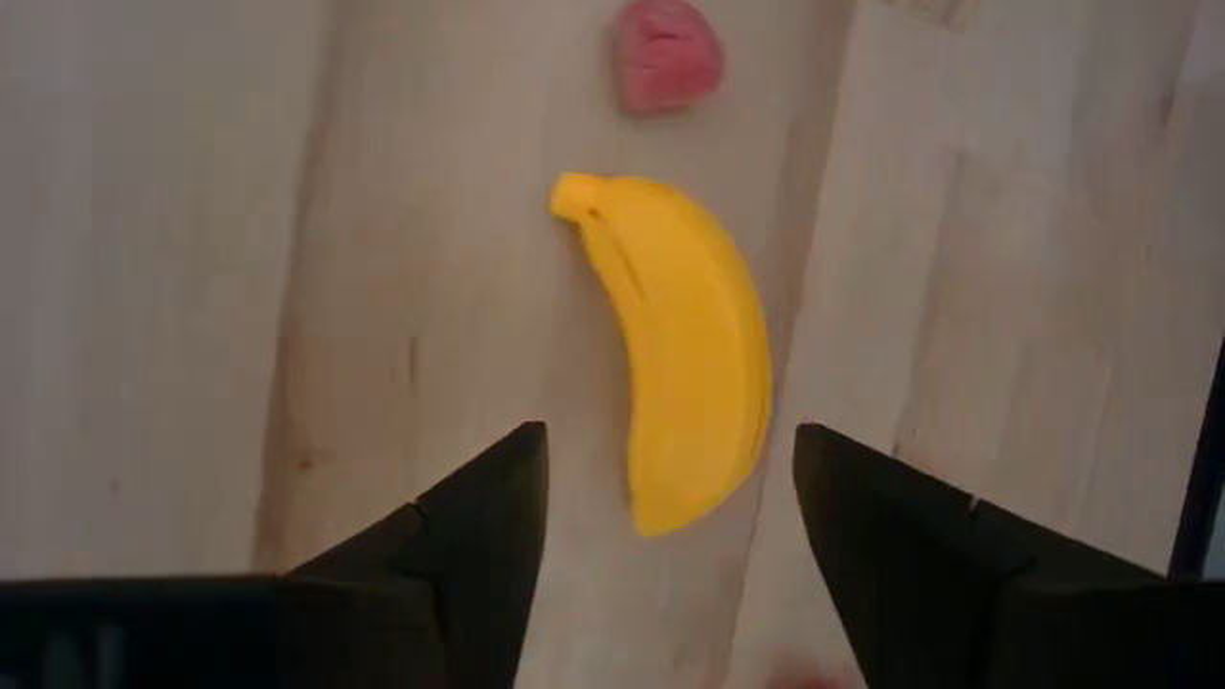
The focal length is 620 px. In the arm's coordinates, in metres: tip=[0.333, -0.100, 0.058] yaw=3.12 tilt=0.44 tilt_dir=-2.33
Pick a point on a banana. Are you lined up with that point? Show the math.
Banana: pixel (665, 259)
Going straight down, the gripper lands at: (582, 413)
Offset right in the picture ≈ 0.013 m
Offset up in the picture ≈ 0.040 m
Picture right, in the arm's axes = (cos(yaw), sin(yaw)) = (cos(3.12), sin(3.12)) = (-1.000, 0.022)
Picture up, in the arm's axes = (-sin(yaw), cos(yaw)) = (-0.022, -1.000)
Move = offset right × picture right + offset up × picture up = 0.013 × (-1.000, 0.022) + 0.040 × (-0.022, -1.000) = (-0.014, -0.040) m
New position = tip + move = (0.333, -0.100) + (-0.014, -0.040) = (0.319, -0.140) m
Length of the move = √((-0.014)² + (-0.040)²) = 0.042 m
Lined up (within 0.02 m)? 0.042 ≥ 0.02, so no
